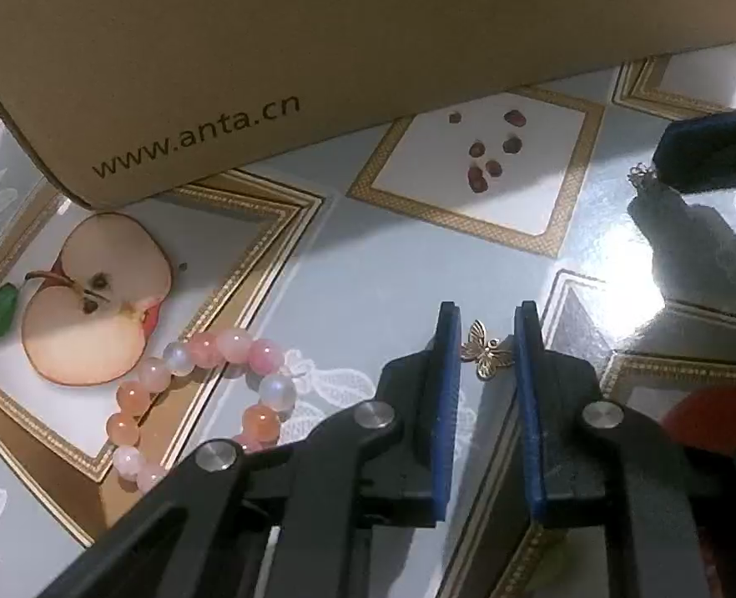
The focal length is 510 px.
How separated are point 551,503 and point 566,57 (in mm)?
149

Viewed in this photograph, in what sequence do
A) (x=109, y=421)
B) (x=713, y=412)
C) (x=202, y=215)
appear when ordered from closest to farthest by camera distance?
(x=713, y=412) < (x=109, y=421) < (x=202, y=215)

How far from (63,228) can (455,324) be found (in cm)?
15.2

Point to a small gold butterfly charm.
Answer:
(489,348)

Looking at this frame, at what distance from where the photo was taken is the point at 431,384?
0.309 feet

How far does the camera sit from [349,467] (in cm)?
7.6

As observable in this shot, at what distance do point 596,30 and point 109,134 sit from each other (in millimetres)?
166

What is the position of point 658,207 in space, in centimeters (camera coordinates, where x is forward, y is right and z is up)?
(13.5, 8.8, 2.6)

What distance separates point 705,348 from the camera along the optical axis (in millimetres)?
115

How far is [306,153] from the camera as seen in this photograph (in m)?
0.167

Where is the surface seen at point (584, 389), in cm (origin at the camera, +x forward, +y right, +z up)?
(8.8, 3.9, -1.8)

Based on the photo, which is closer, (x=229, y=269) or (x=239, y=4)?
(x=239, y=4)

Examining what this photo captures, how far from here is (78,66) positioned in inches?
4.56

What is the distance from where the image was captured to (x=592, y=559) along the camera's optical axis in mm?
101

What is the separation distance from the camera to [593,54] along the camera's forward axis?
15.5 cm

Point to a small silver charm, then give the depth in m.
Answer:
(643,173), 0.142 m

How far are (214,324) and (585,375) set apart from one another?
101 millimetres

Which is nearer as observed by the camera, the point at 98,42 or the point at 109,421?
the point at 98,42

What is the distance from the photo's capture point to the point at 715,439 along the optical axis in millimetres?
105
